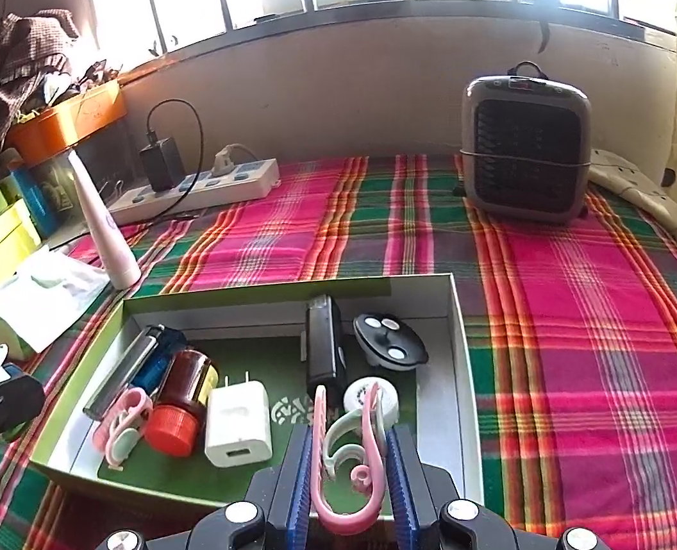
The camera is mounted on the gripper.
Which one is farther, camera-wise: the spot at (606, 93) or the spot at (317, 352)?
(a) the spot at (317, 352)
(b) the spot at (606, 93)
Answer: (b) the spot at (606, 93)
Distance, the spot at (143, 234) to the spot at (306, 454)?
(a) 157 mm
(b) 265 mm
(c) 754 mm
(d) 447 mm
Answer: (d) 447 mm
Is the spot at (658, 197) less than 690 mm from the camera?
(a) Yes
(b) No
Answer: (a) Yes
